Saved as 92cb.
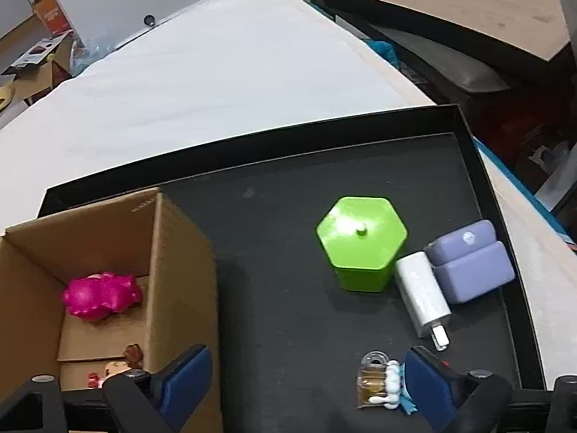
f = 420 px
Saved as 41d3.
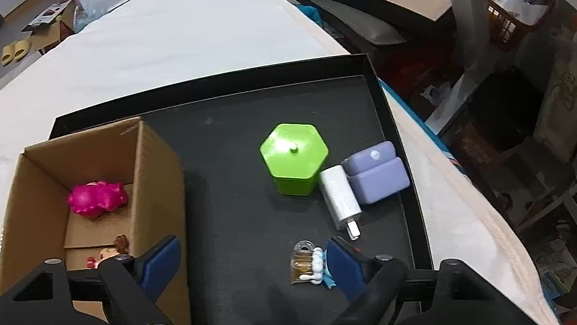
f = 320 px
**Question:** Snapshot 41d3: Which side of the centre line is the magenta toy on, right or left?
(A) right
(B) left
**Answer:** (B) left

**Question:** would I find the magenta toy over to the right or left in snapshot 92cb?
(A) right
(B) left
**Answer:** (B) left

